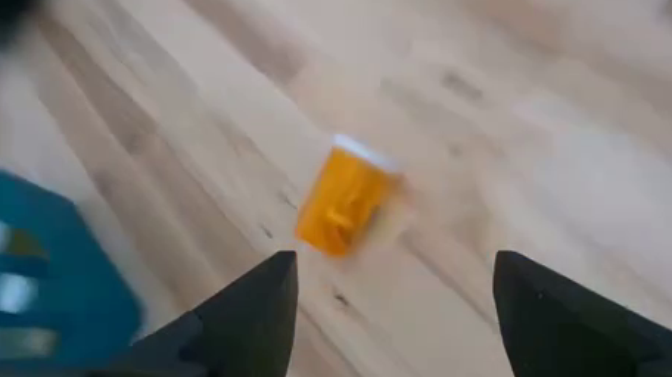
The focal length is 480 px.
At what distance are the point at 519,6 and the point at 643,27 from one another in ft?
0.25

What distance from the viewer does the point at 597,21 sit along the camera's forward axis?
28.9cm

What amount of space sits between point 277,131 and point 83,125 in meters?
0.25

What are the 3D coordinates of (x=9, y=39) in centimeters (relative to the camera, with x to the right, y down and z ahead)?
(-40.4, -18.5, 59.8)

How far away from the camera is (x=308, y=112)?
0.37 metres

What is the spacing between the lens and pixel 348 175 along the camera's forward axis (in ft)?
1.02

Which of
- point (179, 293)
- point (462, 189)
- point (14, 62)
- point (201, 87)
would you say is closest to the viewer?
point (462, 189)

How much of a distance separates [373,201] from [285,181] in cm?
7.9

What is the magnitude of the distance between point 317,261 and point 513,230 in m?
0.13

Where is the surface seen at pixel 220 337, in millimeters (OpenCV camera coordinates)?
(-16, 21, 66)

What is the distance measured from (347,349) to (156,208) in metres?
0.21

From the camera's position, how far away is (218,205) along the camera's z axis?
384 millimetres

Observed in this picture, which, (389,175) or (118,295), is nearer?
(389,175)

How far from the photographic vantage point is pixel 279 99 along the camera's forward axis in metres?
0.39

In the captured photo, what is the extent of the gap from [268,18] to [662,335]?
40.5 cm

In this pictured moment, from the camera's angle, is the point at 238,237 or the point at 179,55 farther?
the point at 179,55

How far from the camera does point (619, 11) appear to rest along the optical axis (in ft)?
0.93

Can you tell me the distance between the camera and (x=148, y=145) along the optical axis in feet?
1.45

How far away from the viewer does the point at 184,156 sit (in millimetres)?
417

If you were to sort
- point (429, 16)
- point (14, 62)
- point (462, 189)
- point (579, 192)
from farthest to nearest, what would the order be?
point (14, 62)
point (429, 16)
point (462, 189)
point (579, 192)

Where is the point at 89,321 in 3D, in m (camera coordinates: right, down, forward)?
(-0.176, 0.095, 0.343)

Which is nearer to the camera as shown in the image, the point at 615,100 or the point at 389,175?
the point at 615,100

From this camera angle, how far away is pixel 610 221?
0.26 metres
